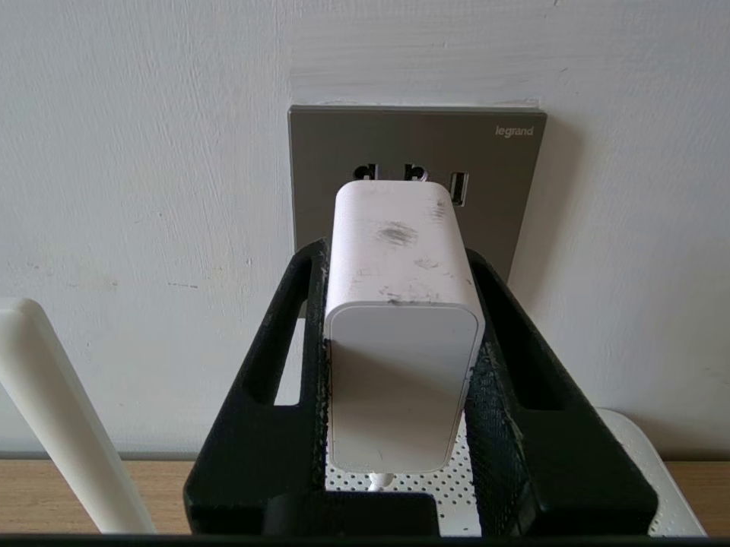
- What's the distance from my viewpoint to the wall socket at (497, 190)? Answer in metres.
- 0.178 metres
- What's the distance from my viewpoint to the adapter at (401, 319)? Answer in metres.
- 0.090 metres
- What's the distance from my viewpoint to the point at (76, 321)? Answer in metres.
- 0.213 metres
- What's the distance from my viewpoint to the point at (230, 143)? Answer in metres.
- 0.170 metres
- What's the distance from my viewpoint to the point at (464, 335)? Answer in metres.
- 0.093 metres
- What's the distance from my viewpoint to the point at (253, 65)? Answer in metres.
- 0.156 metres
